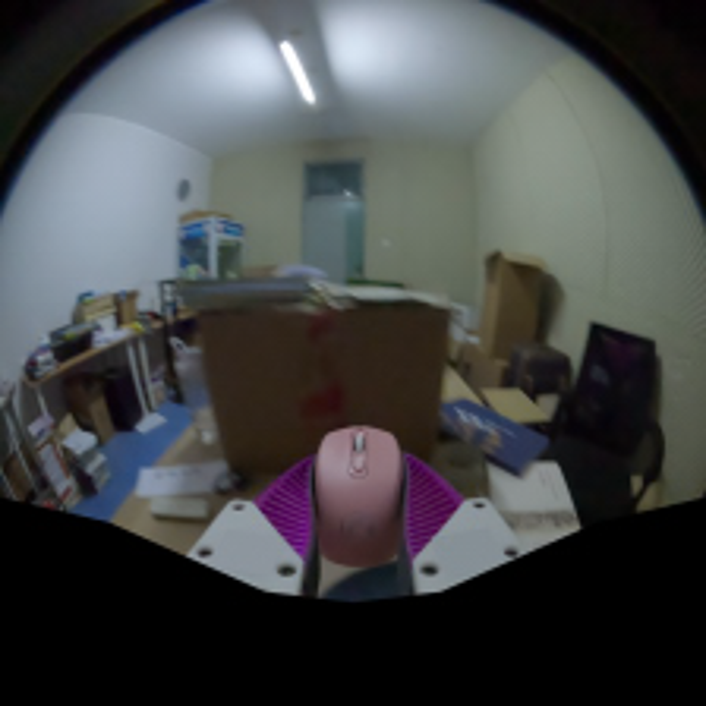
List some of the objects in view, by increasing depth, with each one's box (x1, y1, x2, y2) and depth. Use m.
- white paper sheet: [489, 463, 580, 552]; 0.334 m
- brown cardboard box: [199, 303, 448, 473]; 0.427 m
- white paper sheet: [136, 460, 230, 498]; 0.443 m
- blue book: [441, 400, 548, 476]; 0.504 m
- black bag: [507, 344, 570, 400]; 1.457 m
- brown cardboard box: [479, 252, 545, 359]; 1.835 m
- brown cardboard box: [113, 290, 139, 325]; 1.849 m
- brown cardboard box: [457, 344, 507, 394]; 2.217 m
- brown cardboard box: [243, 265, 277, 281]; 3.163 m
- door: [303, 195, 362, 284]; 3.547 m

